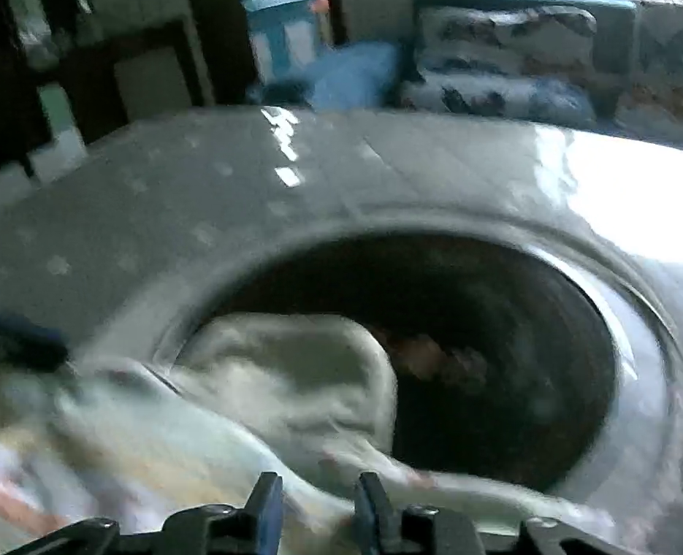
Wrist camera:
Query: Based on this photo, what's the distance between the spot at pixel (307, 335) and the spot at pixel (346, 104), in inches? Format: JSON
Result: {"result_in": 55.5}
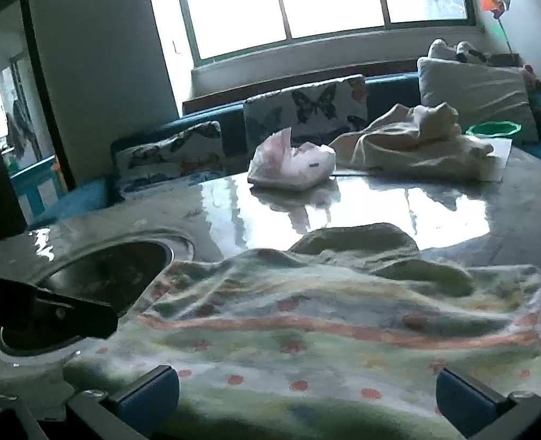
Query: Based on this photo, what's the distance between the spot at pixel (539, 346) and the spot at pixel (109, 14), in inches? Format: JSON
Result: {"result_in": 95.9}
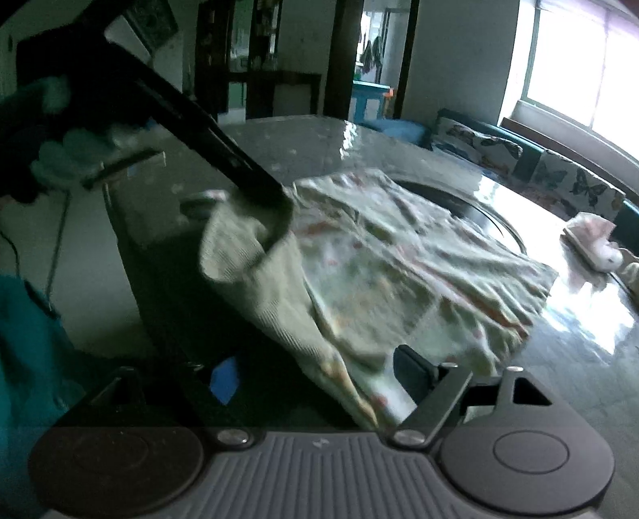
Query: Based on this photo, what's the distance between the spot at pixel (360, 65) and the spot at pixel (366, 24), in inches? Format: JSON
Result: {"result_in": 26.1}
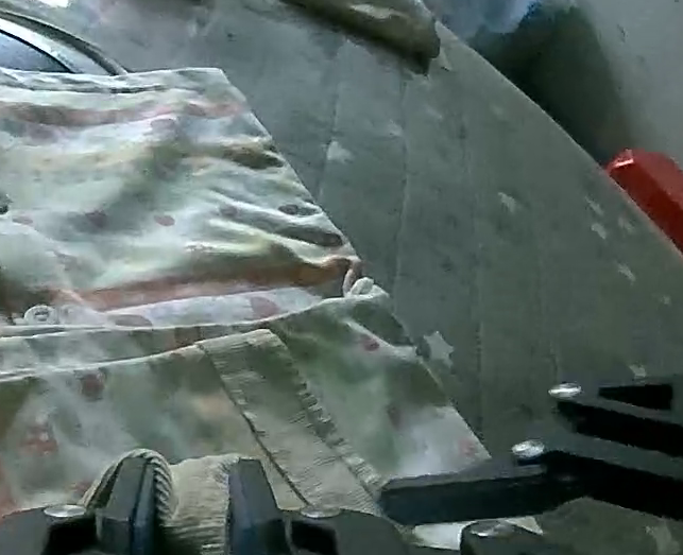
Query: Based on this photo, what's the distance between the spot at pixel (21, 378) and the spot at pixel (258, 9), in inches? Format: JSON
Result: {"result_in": 18.0}
